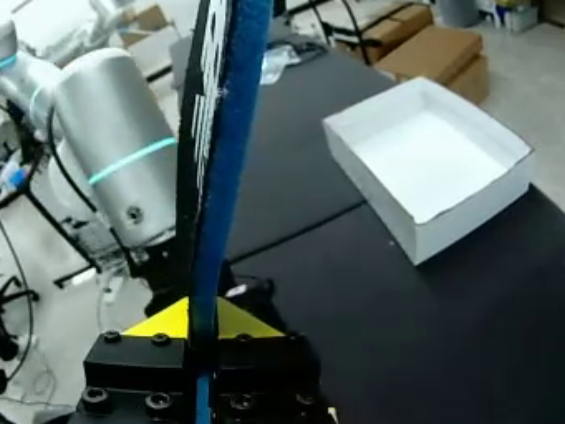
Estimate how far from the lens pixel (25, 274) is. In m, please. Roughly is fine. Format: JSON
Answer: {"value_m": 2.2}
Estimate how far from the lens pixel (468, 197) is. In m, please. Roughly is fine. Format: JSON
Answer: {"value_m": 0.5}
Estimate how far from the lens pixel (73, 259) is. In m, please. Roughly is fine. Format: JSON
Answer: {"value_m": 2.1}
